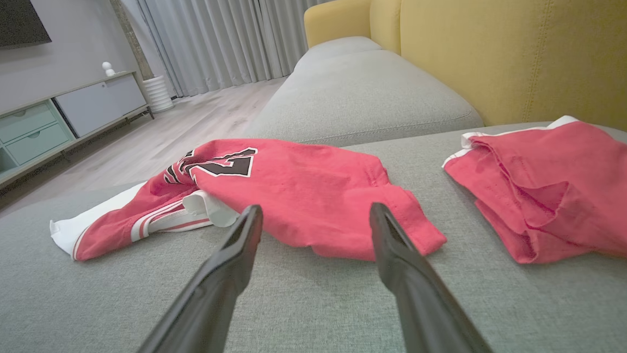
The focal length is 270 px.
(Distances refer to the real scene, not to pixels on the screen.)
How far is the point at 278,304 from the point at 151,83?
136.14 inches

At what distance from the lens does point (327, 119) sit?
59.8 cm

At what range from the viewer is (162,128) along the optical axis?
7.950 ft

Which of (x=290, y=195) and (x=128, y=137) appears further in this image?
(x=128, y=137)

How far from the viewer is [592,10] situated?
0.377 metres

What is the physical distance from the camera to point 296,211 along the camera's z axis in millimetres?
219

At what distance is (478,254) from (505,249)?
19mm

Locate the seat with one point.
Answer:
(501, 293)

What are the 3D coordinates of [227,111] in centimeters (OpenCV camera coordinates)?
(-78.3, -58.9, 245.9)

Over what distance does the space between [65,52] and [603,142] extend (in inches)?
133.61

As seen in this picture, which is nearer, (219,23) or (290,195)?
(290,195)

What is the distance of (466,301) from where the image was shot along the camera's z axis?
0.521 ft

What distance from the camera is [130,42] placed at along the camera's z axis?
111.72 inches

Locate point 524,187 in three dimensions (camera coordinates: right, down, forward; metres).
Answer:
(0.147, 0.008, 0.185)

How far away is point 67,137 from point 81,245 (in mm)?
2309

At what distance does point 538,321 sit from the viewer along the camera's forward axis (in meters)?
0.142

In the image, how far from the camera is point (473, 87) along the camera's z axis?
0.617 meters

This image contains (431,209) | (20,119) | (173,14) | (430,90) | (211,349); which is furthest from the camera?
(173,14)
